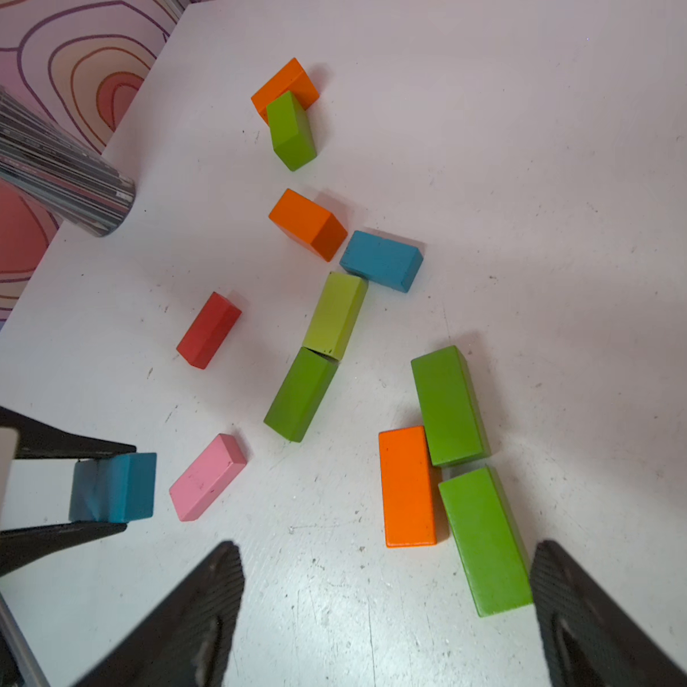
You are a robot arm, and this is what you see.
Operator: Depth estimate for the back orange block at pixel (284, 87), please. I need it in inches.
Robot: 14.9
Operator: how wide would u say the loose blue block at pixel (382, 261) is
I need it in inches.
Robot: 1.3
Operator: What is the maximum extent of the lime block at pixel (336, 313) in inches?
Robot: 2.4
Operator: width of the lime block at pixel (336, 313) in inches?
Robot: 1.3
Operator: What's the camera depth reading for the held blue block at pixel (124, 485) in inches?
Robot: 7.5
Operator: Which is farther out, the back green block at pixel (290, 130) or the loose blue block at pixel (382, 261)?
Robot: back green block
Operator: Estimate the distance from the camera to the dark green block at pixel (301, 393). I need it in inches.
Robot: 11.1
